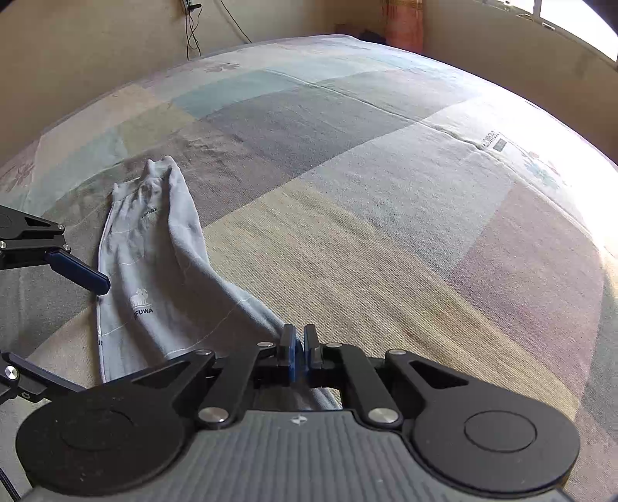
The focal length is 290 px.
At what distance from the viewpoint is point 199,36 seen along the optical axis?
3.804 feet

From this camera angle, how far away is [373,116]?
0.379 meters

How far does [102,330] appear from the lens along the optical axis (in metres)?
0.184

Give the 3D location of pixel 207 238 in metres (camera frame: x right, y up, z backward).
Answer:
(-0.080, 0.024, -0.237)

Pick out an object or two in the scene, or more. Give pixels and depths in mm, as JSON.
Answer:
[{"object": "pants", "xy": [154, 278], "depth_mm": 212}]

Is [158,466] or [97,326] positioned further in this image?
[97,326]

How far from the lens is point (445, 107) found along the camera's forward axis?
432mm

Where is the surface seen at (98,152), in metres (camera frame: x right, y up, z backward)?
(-0.341, 0.191, -0.369)

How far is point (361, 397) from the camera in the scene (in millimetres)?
63

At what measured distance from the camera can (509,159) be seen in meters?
0.324

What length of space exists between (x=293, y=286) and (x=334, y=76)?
21.06 inches

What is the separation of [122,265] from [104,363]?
0.092 meters

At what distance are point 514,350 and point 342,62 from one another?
76.8cm

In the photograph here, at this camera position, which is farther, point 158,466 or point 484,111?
point 484,111

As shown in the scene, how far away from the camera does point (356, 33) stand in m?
1.639

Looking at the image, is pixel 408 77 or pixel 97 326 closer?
pixel 97 326

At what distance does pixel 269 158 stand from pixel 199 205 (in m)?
0.099

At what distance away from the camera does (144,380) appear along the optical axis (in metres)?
0.069
